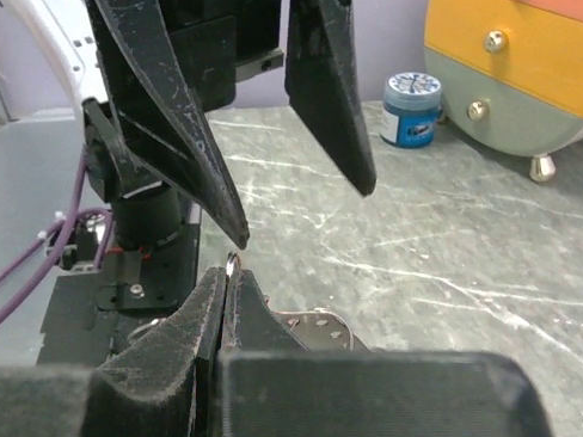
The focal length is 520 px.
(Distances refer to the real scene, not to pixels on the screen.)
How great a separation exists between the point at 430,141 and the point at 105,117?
1.301ft

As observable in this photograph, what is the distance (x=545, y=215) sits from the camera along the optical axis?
0.54m

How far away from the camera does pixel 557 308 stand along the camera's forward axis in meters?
0.44

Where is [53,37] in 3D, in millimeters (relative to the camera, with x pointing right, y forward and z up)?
(-203, 423, 154)

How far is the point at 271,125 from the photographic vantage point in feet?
2.23

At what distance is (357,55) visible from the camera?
0.71 metres

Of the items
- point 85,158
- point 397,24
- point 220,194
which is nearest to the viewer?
point 220,194

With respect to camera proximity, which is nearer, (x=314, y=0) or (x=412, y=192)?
(x=314, y=0)

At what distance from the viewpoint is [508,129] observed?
56.8cm

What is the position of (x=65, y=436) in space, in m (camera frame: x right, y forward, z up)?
(-0.014, 0.030, -0.013)

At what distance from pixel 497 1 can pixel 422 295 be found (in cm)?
30.3

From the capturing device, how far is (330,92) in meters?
0.22

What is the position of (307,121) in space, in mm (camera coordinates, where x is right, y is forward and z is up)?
(7, 242, 45)

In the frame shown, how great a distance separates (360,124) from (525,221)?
0.37 meters

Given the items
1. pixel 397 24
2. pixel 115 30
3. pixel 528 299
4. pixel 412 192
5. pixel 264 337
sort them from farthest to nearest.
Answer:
pixel 397 24 > pixel 412 192 > pixel 528 299 > pixel 115 30 > pixel 264 337

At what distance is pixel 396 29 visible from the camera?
2.263 feet

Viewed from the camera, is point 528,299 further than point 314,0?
Yes

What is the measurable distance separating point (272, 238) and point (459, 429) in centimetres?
48.0

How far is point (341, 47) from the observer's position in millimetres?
209

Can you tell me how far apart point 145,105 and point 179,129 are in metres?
0.03

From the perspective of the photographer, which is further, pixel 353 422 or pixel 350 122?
pixel 350 122

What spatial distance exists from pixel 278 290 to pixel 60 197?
0.28 m

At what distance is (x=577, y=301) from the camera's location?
0.45 metres
